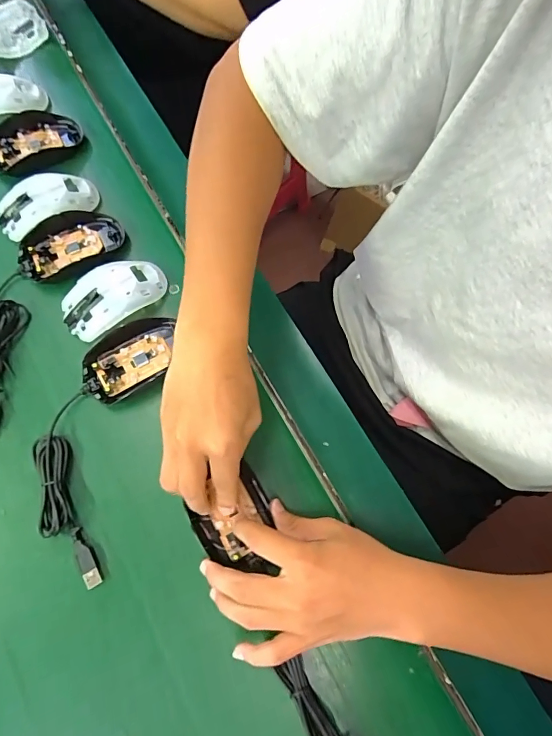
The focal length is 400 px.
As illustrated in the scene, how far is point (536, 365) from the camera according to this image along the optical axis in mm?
303

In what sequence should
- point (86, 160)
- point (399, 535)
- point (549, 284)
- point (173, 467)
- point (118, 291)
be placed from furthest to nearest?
point (86, 160) → point (118, 291) → point (399, 535) → point (173, 467) → point (549, 284)

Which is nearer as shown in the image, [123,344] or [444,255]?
[444,255]

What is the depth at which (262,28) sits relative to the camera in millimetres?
292

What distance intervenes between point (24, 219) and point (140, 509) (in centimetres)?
31.4

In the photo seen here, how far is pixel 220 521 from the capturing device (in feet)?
1.10

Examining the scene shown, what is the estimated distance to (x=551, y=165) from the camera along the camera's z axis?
22.2 cm

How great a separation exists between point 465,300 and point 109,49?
0.56 meters

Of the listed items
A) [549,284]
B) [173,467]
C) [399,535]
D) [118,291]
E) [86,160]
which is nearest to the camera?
[549,284]

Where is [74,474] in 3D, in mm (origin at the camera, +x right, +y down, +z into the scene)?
(-176, 93, 354)

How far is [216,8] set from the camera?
0.56 meters

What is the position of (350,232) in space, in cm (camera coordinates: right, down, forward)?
(17.3, -31.8, 94.7)

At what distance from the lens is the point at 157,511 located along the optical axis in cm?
36.2

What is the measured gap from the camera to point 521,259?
264 mm

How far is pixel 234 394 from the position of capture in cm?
29.1

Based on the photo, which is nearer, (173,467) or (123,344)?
(173,467)

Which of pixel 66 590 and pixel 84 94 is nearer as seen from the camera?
pixel 66 590

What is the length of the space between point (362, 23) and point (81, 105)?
0.39 metres

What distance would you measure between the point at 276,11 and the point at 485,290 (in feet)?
0.83

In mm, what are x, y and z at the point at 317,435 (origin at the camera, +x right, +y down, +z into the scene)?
(38, 62, 368)

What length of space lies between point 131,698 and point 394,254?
0.43m

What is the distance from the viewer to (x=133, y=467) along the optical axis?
1.194 feet

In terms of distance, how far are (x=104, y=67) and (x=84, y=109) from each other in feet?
0.27
